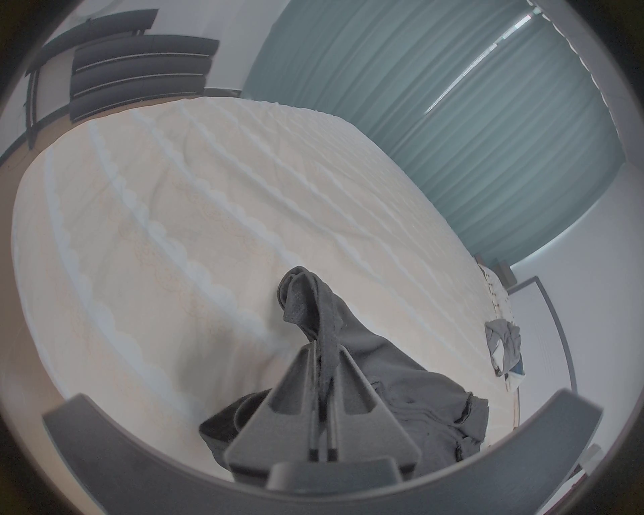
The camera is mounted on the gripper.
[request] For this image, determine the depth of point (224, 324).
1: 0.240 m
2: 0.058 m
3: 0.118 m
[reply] 3
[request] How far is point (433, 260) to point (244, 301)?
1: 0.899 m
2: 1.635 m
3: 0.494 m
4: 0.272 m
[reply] 3
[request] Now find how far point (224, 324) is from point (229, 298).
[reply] 0.022 m
